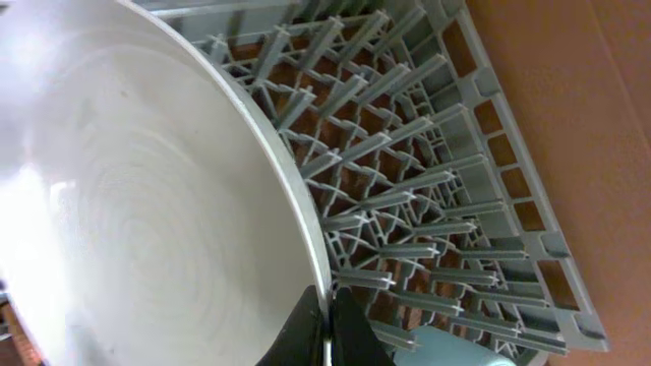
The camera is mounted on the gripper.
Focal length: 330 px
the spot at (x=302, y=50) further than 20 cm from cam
Yes.
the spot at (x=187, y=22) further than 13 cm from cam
Yes.
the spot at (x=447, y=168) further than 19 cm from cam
Yes.
